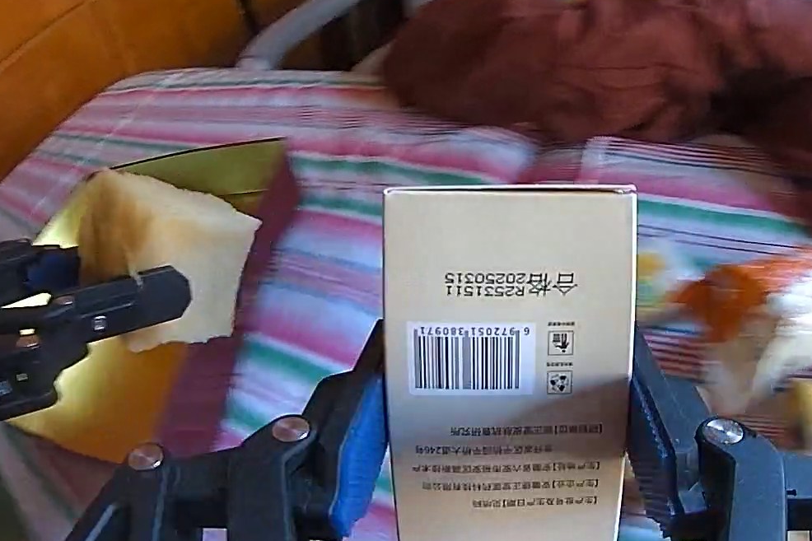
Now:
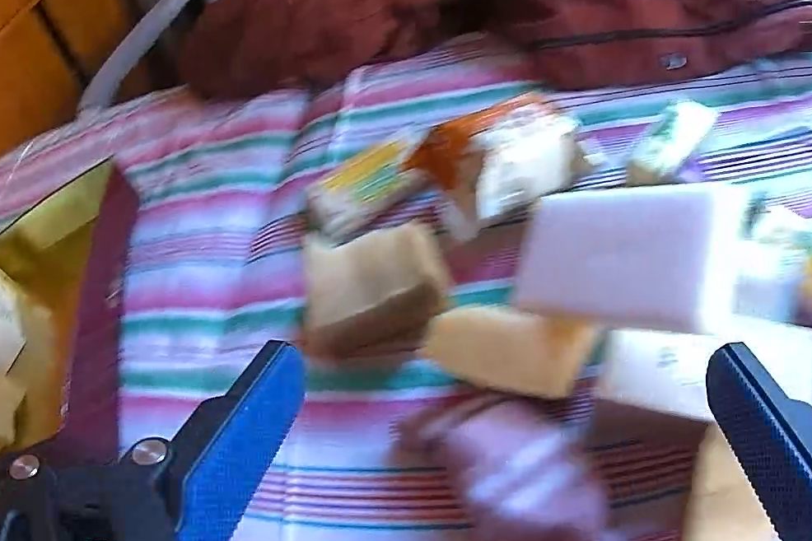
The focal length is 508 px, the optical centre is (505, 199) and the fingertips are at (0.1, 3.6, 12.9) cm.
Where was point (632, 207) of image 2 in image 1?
out of view
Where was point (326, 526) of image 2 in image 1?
out of view
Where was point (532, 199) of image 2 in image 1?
[795, 373]
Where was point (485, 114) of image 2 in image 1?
[777, 267]
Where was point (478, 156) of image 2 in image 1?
[771, 321]
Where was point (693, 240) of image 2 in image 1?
out of view
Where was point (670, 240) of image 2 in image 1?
out of view
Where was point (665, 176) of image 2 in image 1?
out of view
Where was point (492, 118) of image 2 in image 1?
[787, 276]
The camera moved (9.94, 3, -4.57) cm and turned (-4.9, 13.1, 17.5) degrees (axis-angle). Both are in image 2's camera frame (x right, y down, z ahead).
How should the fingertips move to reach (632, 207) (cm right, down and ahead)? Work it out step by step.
In image 1: out of view, so can't triangulate
Estimated depth ~ 20.7 cm
Right of the camera = (x - centre x) * depth / focal length = (632 - 505) * 20.7 / 508 = 5.2 cm
Down from the camera = (y - centre y) * depth / focal length = (207 - 199) * 20.7 / 508 = 0.3 cm
From the fingertips = (right, down, depth) - fingertips = (5.2, 0.3, 20.7) - (0.1, 3.6, 12.9) = (5.1, -3.3, 7.8) cm
Is that point where the fingertips would close? no
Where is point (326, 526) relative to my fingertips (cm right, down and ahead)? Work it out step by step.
In image 1: out of view, so can't triangulate
Estimated depth ~ 20.6 cm
Right of the camera ~ -9.0 cm
Down from the camera ~ 16.5 cm
From the fingertips = (right, down, depth) - fingertips = (-9.0, 16.5, 20.6) - (0.1, 3.6, 12.9) = (-9.1, 12.9, 7.7) cm
Is that point where the fingertips would close? no
